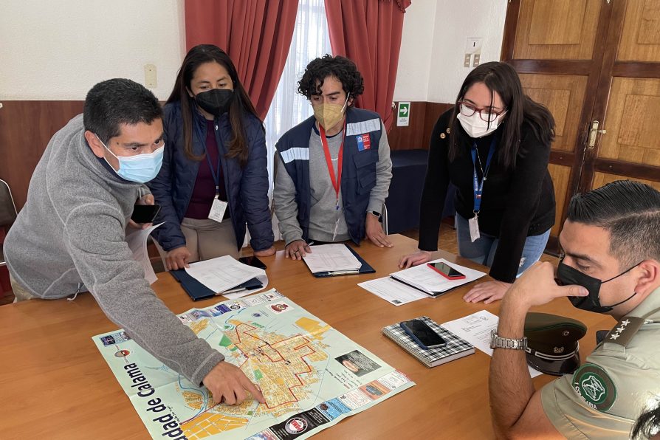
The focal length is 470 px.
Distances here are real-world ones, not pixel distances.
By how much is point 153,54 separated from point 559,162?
3.53 meters

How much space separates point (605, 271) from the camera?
102 centimetres

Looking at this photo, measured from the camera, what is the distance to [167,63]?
3.38 meters

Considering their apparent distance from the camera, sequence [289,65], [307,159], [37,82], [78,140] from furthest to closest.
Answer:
1. [289,65]
2. [37,82]
3. [307,159]
4. [78,140]

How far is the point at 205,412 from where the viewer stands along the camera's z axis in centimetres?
105

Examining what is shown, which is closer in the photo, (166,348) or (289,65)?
(166,348)

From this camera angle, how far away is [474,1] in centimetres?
464

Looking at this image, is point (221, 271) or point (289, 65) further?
point (289, 65)

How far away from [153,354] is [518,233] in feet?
4.40

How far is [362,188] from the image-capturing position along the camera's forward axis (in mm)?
2363

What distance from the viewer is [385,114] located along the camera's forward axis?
15.4ft

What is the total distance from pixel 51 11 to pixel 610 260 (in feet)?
10.8

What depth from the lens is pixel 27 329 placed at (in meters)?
1.35

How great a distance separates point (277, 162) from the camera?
7.36 ft

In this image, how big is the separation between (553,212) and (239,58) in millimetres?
2554

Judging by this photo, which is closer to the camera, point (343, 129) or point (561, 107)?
point (343, 129)

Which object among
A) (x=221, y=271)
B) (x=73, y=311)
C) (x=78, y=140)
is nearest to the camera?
(x=78, y=140)

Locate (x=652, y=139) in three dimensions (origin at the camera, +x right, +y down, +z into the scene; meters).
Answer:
(2.56, -0.64, 3.72)

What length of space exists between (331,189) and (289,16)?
2.08m

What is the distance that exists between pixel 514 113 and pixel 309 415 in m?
1.27

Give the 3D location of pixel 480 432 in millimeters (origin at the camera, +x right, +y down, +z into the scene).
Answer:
(338, 480, 1057)

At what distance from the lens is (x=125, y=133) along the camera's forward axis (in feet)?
4.02

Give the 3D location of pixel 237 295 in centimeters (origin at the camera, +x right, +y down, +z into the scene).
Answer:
(-32, 26, 161)
